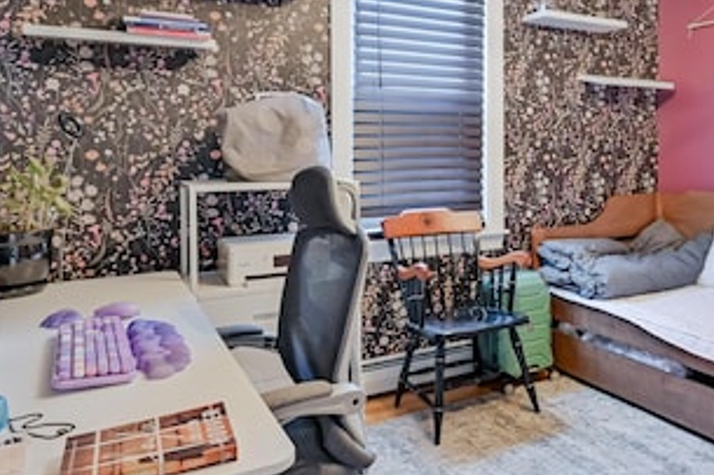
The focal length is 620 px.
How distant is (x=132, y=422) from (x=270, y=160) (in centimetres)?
139

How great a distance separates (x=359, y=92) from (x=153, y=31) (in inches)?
37.2

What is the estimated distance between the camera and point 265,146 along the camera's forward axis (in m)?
2.48

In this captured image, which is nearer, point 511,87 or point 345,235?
point 345,235

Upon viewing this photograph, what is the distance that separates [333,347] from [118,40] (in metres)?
1.54

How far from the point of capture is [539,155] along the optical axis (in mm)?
3380

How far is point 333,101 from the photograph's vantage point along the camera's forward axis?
114 inches

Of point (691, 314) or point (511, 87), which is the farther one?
point (511, 87)

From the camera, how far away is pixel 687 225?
3.48 m

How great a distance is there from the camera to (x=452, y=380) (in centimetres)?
315

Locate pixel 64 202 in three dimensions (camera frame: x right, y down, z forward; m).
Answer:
(-1.04, -0.15, 2.48)

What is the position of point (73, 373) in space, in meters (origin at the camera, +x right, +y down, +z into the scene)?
(-0.58, 0.27, 1.50)

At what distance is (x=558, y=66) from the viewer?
11.0 ft

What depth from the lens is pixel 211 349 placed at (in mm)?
1680

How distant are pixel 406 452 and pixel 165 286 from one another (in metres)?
1.12

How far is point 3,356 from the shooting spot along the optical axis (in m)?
1.70

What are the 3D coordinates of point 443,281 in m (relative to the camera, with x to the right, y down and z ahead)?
(0.48, 0.22, 3.27)

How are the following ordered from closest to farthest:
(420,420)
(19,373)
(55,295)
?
(19,373), (55,295), (420,420)

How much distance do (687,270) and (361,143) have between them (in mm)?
1854

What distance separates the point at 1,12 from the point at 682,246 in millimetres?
3334

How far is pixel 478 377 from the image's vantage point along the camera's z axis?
3153 millimetres

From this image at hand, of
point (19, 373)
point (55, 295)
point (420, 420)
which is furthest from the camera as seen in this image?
point (420, 420)

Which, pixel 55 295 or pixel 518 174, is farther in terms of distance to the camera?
pixel 518 174
